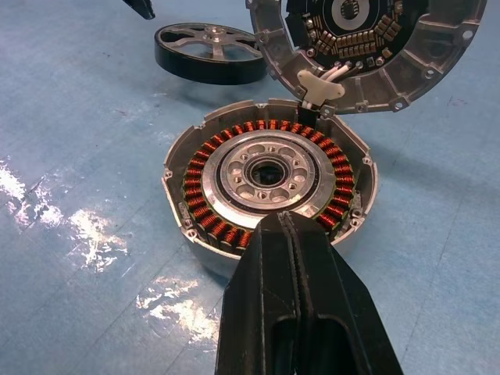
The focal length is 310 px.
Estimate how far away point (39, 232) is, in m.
0.173
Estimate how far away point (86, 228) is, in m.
0.173
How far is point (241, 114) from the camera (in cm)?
17.2
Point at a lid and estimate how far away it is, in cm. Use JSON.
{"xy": [393, 48], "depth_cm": 13.1}
